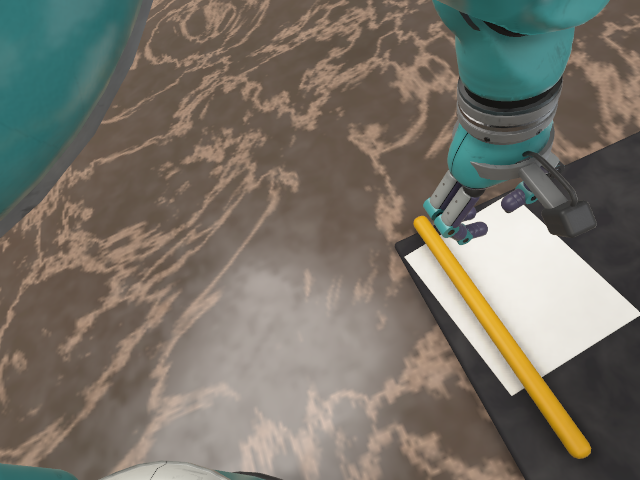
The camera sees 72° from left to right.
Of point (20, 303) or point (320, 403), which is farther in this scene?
point (20, 303)

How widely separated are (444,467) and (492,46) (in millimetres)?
447

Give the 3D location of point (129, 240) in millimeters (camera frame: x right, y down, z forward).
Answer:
(-344, 1, 793)

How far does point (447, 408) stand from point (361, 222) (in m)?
0.29

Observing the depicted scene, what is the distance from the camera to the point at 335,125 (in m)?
0.81

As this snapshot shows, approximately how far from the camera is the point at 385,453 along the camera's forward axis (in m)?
0.51

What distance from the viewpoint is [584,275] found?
0.55 meters

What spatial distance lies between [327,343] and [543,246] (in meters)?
0.31

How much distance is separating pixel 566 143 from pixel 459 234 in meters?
0.43

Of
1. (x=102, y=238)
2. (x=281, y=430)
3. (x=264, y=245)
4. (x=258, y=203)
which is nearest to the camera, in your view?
(x=281, y=430)

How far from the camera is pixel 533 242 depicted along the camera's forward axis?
58.3cm

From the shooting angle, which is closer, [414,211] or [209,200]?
[414,211]

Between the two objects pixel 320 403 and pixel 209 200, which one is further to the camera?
pixel 209 200

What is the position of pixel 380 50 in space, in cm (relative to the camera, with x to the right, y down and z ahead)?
(12.2, -38.3, 88.7)

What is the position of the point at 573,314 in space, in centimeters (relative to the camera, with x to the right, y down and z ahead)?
(30.3, 8.9, 52.5)

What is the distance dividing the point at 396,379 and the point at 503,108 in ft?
1.28

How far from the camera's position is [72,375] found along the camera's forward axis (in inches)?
26.64

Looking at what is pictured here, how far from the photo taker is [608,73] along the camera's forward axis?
0.71 metres

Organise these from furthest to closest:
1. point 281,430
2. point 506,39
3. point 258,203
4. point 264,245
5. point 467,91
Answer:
point 258,203
point 264,245
point 281,430
point 467,91
point 506,39

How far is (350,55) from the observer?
0.90 meters

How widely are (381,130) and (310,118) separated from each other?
0.15 meters

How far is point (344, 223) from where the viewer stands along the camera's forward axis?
27.30 inches

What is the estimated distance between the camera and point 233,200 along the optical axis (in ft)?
2.55
